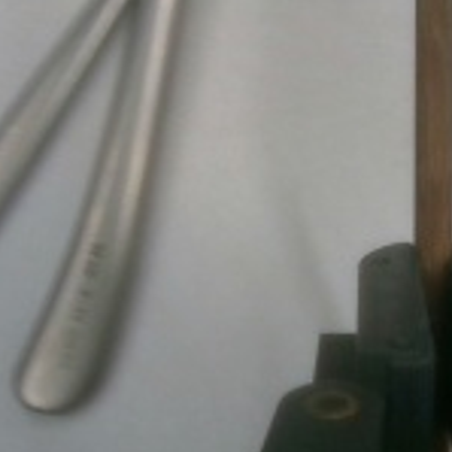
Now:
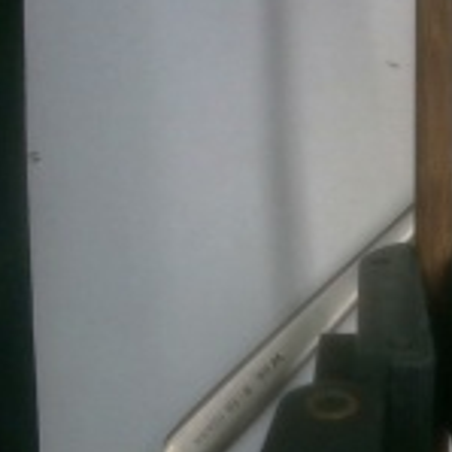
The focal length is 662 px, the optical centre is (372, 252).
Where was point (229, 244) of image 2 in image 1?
out of view
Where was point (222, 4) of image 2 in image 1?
out of view
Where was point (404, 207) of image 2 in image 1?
[96, 11]
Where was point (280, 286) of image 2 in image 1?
out of view
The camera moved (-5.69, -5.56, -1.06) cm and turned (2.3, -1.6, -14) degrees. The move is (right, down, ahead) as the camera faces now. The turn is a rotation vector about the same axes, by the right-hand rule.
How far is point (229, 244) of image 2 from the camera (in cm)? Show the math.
Match in image 1: out of view, so can't triangulate
Depth ~ 17.1 cm
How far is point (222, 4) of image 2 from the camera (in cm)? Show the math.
Match in image 1: out of view, so can't triangulate
Depth ~ 18.1 cm
